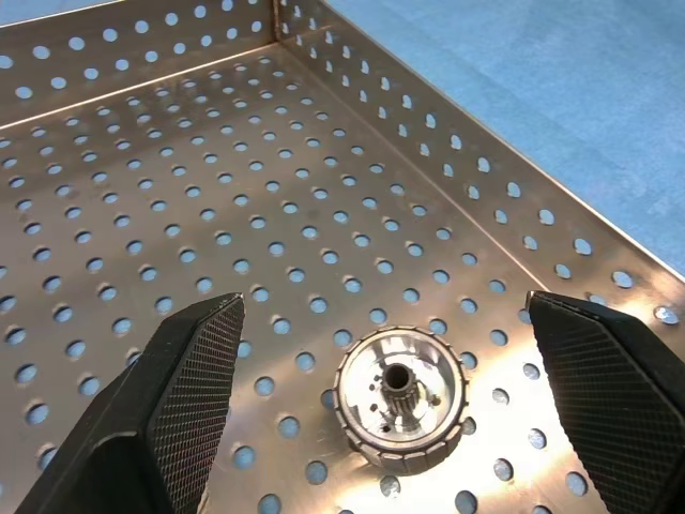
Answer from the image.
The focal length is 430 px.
Prompt: I want to know how far the straddled roller at (399, 411) is from the camera. I need it in inches.
Response: 5

